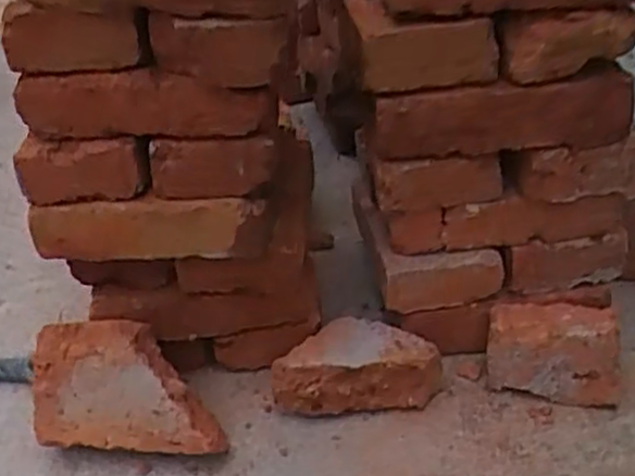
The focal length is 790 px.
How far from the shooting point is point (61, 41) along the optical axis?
1.865ft

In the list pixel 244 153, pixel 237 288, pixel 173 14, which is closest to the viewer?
pixel 173 14

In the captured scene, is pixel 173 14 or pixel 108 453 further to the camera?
pixel 108 453

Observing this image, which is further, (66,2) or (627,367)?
(627,367)

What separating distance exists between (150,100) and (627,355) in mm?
463

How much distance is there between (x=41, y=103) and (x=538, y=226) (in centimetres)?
41.5

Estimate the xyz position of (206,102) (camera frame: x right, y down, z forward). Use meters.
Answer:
(-0.081, -0.098, 0.569)

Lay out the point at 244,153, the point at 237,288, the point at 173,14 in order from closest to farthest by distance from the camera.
the point at 173,14, the point at 244,153, the point at 237,288

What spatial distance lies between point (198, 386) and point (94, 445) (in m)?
0.12

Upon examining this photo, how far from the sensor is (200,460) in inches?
25.59

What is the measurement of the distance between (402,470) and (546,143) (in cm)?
27.8

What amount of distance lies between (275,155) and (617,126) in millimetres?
260

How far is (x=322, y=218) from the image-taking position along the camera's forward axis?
0.94 meters

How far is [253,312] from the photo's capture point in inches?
27.15

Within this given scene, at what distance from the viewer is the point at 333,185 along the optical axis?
0.96 metres

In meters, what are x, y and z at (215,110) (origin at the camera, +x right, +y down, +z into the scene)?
(-0.075, -0.094, 0.576)

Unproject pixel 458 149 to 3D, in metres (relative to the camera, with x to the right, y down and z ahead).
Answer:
(0.109, -0.069, 0.621)

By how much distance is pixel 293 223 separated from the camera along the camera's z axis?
67.0 cm

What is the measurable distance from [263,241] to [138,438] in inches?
7.46

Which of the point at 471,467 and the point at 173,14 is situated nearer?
the point at 173,14

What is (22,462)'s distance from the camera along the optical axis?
65.8 cm

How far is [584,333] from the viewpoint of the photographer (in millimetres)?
633

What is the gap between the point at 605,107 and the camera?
0.60 meters
